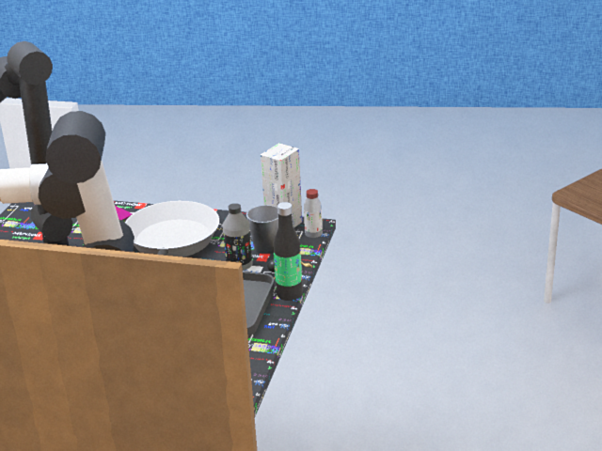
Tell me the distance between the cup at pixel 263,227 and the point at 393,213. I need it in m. 2.14 meters
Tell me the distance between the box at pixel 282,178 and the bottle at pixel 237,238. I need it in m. 0.21 meters
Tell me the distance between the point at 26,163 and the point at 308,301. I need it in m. 1.48 meters
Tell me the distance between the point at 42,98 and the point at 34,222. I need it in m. 0.33 meters
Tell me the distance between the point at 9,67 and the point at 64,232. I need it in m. 0.41 meters
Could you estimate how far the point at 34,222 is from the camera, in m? 2.43 meters
